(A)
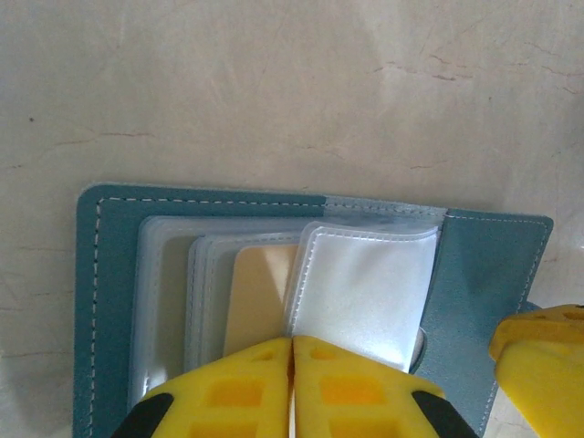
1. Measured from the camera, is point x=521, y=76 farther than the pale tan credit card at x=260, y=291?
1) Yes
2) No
1) Yes
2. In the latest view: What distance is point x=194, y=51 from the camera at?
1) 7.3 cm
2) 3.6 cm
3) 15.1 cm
1) 7.3 cm
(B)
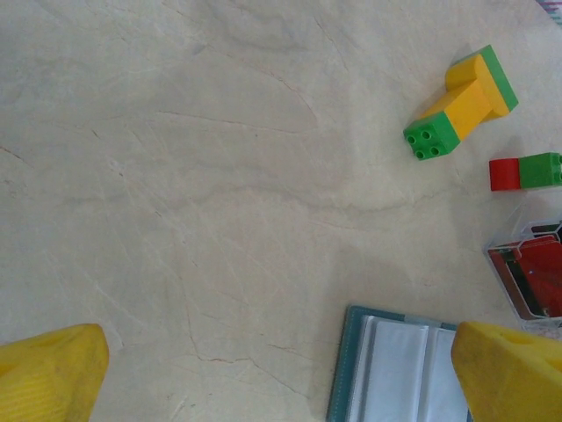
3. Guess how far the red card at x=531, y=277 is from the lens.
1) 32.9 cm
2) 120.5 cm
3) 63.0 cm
1) 32.9 cm
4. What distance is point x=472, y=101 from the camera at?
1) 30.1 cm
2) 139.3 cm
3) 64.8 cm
1) 30.1 cm
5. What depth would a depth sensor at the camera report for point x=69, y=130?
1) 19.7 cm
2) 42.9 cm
1) 19.7 cm
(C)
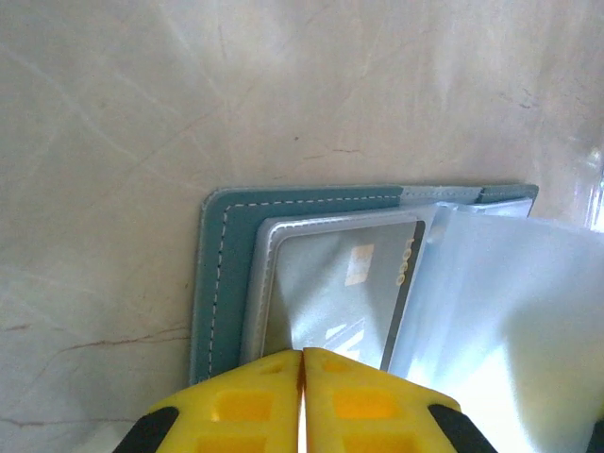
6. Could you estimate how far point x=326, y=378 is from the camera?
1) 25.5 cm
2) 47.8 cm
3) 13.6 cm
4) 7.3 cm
4) 7.3 cm
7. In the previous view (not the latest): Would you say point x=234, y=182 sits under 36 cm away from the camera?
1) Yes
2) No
1) Yes
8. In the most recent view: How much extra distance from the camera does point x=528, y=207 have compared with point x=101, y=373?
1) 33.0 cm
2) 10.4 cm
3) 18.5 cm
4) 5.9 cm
2) 10.4 cm
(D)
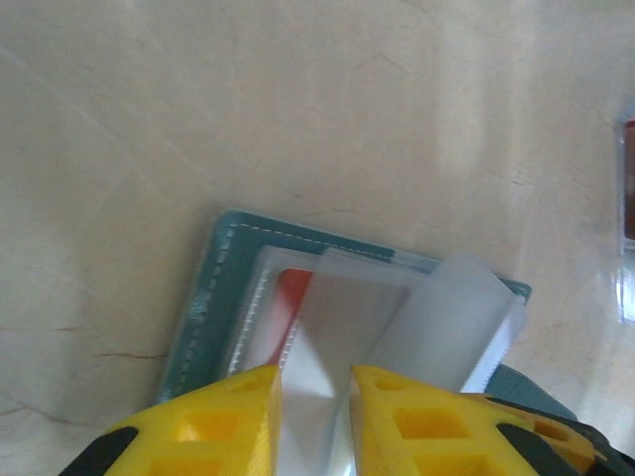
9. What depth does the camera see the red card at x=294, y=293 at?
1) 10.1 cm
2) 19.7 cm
1) 10.1 cm
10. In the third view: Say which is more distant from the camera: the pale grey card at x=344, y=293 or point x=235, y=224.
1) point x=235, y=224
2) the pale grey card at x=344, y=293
2) the pale grey card at x=344, y=293
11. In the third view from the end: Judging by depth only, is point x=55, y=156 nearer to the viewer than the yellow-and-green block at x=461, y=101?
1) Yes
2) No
1) Yes
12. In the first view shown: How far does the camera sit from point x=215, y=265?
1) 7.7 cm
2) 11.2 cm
1) 7.7 cm
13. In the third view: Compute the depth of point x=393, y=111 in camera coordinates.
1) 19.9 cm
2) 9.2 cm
2) 9.2 cm
